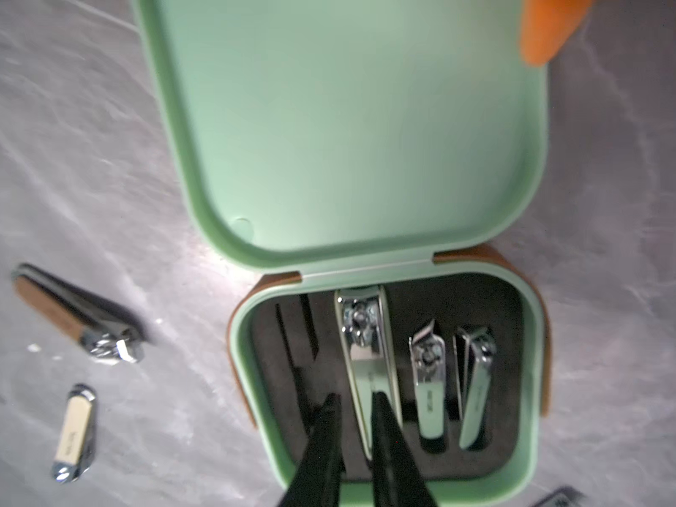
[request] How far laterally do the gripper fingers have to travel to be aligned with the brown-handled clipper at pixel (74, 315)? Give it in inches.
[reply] Left: 4.5 in.
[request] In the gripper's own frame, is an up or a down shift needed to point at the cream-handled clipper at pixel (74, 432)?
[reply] Down.
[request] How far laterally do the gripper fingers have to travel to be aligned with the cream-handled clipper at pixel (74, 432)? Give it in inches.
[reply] Left: 5.5 in.
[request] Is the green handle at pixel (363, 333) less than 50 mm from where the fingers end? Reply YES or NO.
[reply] YES.
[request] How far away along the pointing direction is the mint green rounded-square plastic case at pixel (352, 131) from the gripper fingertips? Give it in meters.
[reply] Roughly 0.036 m.
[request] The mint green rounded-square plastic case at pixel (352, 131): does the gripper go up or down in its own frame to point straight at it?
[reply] Up.
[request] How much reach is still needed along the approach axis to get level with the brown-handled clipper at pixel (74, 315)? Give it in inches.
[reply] Roughly 1.3 in.
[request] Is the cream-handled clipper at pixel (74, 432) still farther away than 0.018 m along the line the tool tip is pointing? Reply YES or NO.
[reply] YES.
